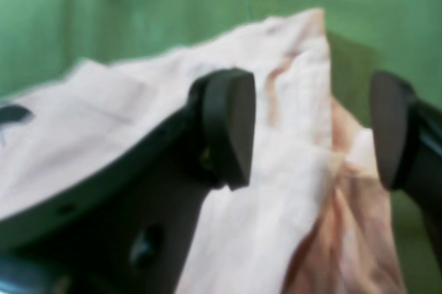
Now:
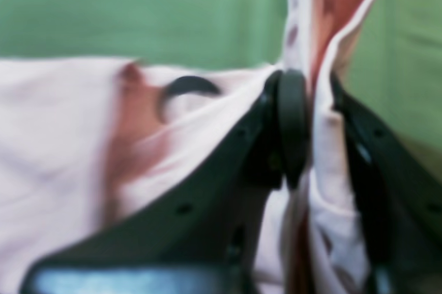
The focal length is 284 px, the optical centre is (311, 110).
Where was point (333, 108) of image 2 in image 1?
moved
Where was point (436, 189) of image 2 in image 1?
on the gripper
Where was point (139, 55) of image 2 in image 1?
out of view
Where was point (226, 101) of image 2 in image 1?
[32, 127]
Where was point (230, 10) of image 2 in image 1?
[48, 21]
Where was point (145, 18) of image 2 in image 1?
out of view
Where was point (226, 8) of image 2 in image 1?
[44, 21]
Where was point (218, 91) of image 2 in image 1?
[23, 119]
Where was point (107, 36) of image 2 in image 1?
out of view
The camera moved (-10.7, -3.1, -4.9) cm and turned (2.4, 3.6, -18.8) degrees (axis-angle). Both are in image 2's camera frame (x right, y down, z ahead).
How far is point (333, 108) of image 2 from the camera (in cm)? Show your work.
Match in image 1: it moved, so can't triangulate
Depth by eye ≈ 9.9 cm
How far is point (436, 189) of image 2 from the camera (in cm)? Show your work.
Match in image 1: it moves with the camera, so can't triangulate
Depth by eye ≈ 6.4 cm
